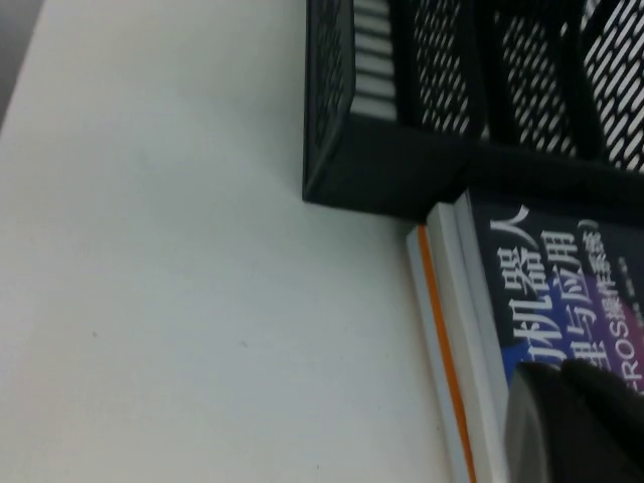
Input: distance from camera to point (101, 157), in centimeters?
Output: 39.8
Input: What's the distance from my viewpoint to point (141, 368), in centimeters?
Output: 34.6
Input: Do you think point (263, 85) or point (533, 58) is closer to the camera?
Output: point (263, 85)
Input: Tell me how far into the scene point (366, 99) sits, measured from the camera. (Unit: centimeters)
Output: 48.0
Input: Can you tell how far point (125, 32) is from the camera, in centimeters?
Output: 45.1
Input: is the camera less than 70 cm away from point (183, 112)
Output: Yep
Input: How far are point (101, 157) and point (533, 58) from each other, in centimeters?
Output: 39.3
